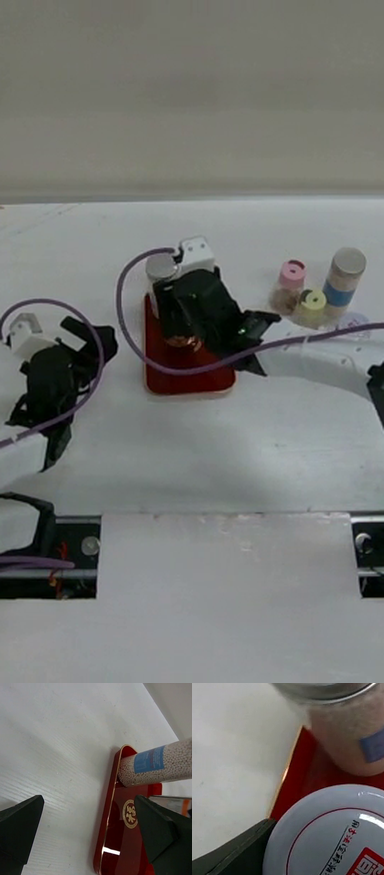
What is the distance between the camera and the surface at [360, 686]? [millimetres] Answer: Approx. 130 millimetres
Please determine whether the surface at [260, 802] is closer to the camera than the surface at [331, 790]. Return a boolean. Answer: False
Find the difference in distance from the camera, the surface at [217, 699] versus the surface at [235, 855]. [millimetres] Answer: Approx. 208 millimetres
Tell me how far into the scene the surface at [249, 737] sits, measured from the camera. [millimetres] Answer: Approx. 301 millimetres
Tell me how far into the scene the surface at [304, 852] sits, measured from the camera. [millimetres] Answer: Approx. 123 millimetres
What's the straight distance from the surface at [217, 699] over to the surface at [249, 737]? [millimetres] Answer: Approx. 46 millimetres
